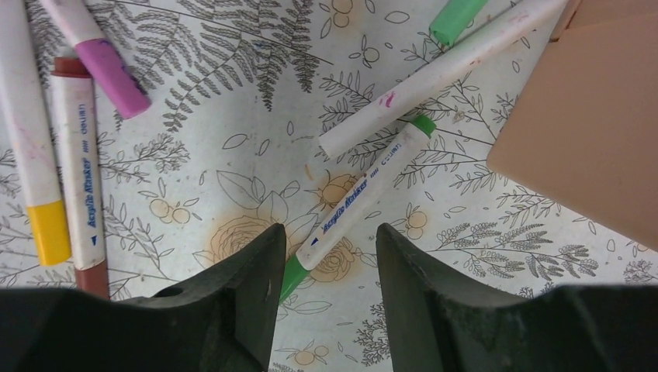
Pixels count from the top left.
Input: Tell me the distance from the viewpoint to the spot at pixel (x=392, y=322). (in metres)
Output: Approximately 0.106 m.
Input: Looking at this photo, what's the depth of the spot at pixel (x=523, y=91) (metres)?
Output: Approximately 0.161 m.
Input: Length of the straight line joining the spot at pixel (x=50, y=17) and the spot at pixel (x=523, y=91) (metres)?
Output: Approximately 0.207 m.
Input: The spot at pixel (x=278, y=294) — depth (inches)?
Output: Approximately 4.8 in.
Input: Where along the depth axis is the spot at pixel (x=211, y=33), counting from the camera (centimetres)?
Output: Approximately 13.9 cm.
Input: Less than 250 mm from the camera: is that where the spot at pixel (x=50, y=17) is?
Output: Yes.
